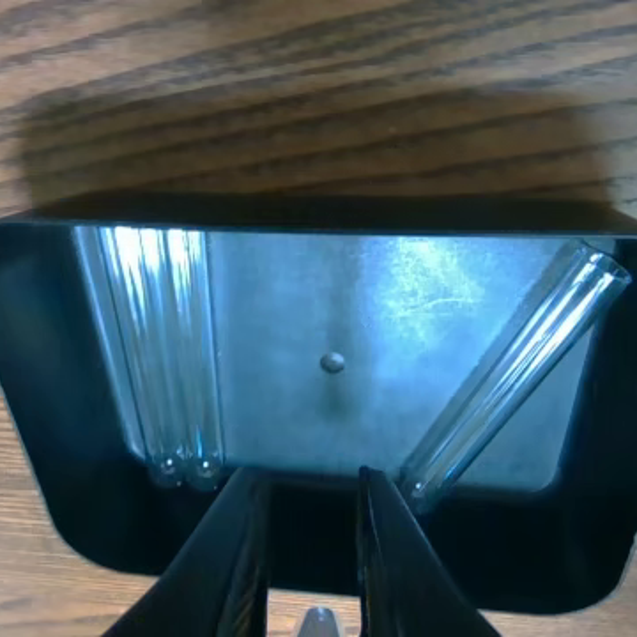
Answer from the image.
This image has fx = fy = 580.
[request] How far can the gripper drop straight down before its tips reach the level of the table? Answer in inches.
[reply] 3.7 inches
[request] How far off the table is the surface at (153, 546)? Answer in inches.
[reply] 1.4 inches
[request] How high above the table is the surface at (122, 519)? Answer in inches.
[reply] 1.1 inches
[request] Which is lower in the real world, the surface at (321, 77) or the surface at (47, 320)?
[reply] The surface at (321, 77)
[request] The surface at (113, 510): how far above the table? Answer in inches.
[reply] 1.1 inches
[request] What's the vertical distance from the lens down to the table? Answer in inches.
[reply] 6.5 inches
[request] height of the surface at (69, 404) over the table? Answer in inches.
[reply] 1.0 inches
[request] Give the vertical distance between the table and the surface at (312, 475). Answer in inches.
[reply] 0.0 inches
